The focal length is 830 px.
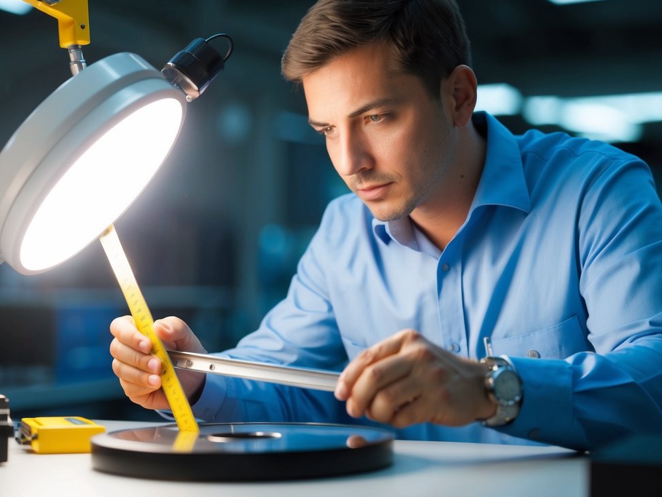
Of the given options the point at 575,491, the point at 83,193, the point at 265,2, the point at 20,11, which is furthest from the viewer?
the point at 265,2

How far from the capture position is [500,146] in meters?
1.56

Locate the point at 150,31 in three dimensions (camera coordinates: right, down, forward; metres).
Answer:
(-1.29, -1.55, 5.86)

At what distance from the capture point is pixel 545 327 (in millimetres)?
1424

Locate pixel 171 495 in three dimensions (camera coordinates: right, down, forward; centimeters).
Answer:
(-15, 23, 76)

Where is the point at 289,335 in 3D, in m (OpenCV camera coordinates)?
(-0.09, 0.18, 1.70)

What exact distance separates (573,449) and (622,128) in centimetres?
984

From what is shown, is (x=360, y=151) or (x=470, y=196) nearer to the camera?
(x=360, y=151)

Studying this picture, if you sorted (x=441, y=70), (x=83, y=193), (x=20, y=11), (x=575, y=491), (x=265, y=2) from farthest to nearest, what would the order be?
(x=265, y=2), (x=20, y=11), (x=441, y=70), (x=83, y=193), (x=575, y=491)

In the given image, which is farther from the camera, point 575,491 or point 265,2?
point 265,2

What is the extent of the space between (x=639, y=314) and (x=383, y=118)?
0.50 meters

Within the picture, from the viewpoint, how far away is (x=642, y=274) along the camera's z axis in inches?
49.0

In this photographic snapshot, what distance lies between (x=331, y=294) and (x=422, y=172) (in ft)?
1.23

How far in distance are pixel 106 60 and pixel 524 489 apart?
23.7 inches

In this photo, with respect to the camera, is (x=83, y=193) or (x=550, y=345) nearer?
(x=83, y=193)

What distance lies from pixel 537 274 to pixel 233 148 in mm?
6170

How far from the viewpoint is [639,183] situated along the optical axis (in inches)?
55.9

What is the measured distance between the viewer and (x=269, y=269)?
6.96 metres

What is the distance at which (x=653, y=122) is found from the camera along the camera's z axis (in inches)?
398

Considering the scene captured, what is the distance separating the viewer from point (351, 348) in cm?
167

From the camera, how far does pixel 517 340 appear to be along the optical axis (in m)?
1.44

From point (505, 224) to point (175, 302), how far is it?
3326 mm

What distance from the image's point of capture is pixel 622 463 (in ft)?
1.94
